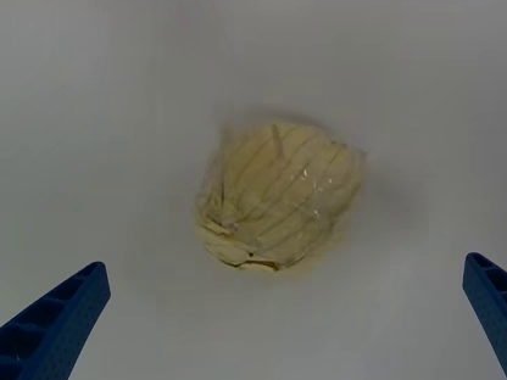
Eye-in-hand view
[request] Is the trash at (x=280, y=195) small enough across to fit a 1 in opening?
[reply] no
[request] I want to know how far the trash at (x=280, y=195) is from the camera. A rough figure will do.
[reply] Roughly 17 cm from the viewpoint.
